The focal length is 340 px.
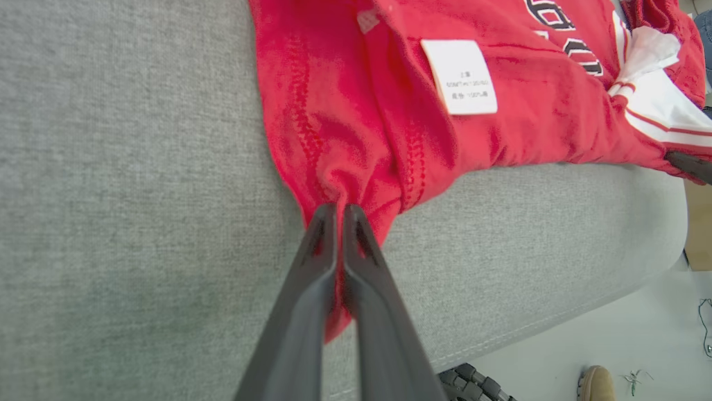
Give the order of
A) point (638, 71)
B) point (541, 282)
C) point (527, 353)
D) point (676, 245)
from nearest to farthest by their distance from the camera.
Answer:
1. point (541, 282)
2. point (638, 71)
3. point (676, 245)
4. point (527, 353)

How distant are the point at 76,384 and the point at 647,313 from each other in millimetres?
1480

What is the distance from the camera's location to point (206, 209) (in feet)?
0.337

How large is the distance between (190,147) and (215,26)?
0.041m

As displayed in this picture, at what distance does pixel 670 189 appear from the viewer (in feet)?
1.368

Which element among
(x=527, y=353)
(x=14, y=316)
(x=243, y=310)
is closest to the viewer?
(x=14, y=316)

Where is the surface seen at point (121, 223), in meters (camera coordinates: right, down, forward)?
(-0.066, 0.006, 0.089)

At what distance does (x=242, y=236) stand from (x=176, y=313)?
31mm

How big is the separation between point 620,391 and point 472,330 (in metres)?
1.097

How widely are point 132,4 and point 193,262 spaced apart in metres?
0.080

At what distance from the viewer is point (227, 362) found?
0.109 meters

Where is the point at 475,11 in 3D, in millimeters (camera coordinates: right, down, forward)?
(55, -87, 155)

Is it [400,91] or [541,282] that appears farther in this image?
[541,282]

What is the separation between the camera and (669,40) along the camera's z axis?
11.17 inches

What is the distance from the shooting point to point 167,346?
9.8 centimetres

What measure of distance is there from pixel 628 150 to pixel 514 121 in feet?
0.543

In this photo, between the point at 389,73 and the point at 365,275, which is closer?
the point at 365,275

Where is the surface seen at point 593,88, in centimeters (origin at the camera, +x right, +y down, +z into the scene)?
(14.8, -7.0, 21.4)

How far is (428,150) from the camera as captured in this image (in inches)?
4.85

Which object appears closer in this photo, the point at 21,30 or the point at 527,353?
the point at 21,30

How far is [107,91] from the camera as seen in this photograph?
87 mm

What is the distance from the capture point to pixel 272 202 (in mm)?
115

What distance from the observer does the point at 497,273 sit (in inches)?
7.63
